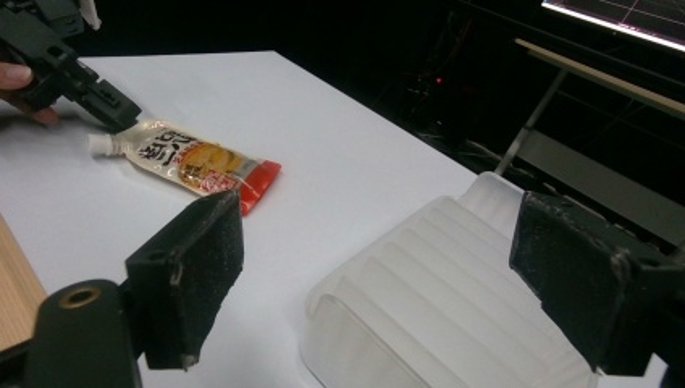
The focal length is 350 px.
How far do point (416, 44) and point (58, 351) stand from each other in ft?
5.654

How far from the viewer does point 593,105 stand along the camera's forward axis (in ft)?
5.104

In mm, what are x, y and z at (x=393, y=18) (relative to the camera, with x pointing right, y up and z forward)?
(234, 794, 1587)

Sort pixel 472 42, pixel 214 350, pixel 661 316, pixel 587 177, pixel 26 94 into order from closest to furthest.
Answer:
1. pixel 661 316
2. pixel 214 350
3. pixel 26 94
4. pixel 587 177
5. pixel 472 42

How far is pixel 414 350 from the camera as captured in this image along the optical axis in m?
0.212

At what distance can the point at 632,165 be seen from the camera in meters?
1.565

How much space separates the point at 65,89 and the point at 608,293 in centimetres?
40.3

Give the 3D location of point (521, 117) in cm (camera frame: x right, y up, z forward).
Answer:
(92.1, 39.3, 179.7)

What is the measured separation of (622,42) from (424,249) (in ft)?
5.183

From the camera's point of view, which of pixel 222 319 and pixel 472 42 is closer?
pixel 222 319

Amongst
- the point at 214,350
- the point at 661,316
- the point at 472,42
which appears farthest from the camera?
the point at 472,42

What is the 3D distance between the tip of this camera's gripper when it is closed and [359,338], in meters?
0.088

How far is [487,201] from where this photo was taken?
1.114ft

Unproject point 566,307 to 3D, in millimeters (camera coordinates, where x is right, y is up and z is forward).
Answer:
(51, -26, 78)

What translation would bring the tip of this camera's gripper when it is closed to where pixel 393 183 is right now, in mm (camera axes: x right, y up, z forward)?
(57, 19, 334)

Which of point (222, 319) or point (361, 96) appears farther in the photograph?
point (361, 96)

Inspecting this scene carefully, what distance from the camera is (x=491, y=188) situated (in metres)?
0.335

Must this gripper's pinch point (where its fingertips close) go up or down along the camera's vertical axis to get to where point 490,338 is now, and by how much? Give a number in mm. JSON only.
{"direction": "down", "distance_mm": 87}

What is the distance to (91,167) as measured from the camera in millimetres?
325

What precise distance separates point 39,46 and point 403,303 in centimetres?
34.8

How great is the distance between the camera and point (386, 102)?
1746 millimetres

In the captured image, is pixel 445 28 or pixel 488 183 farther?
pixel 445 28

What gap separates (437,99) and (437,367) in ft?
6.538

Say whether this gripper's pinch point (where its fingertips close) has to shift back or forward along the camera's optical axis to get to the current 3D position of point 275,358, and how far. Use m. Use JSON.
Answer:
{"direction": "forward", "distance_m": 0.120}

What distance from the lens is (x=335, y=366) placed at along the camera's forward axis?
200 millimetres

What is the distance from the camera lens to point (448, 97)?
1.987 meters
